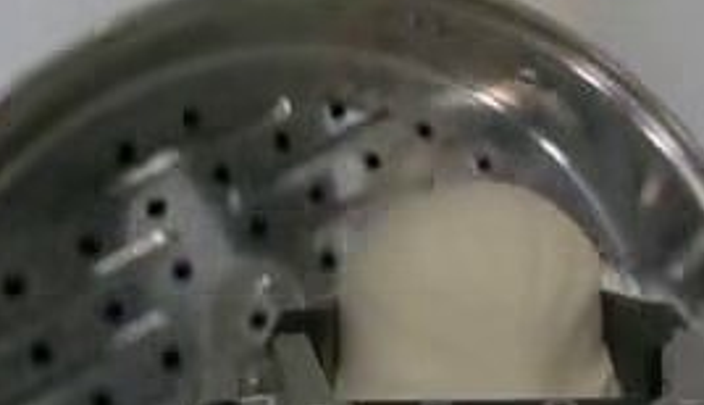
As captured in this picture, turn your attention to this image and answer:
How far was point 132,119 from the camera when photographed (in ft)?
0.93

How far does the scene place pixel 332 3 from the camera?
0.28 metres

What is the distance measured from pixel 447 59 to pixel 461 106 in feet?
0.07

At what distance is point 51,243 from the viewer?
0.28m

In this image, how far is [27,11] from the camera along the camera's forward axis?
0.45 m

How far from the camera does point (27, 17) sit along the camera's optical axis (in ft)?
1.49

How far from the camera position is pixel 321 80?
0.987 ft

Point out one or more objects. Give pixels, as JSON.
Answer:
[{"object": "baozi", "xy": [468, 293]}]

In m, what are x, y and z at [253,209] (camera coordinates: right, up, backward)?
(-0.033, -0.002, -0.306)

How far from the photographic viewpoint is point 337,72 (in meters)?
0.30

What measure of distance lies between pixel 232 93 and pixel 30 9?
0.699 feet

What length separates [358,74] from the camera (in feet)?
0.99

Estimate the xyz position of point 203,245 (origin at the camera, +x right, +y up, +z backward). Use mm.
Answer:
(-49, -14, -301)
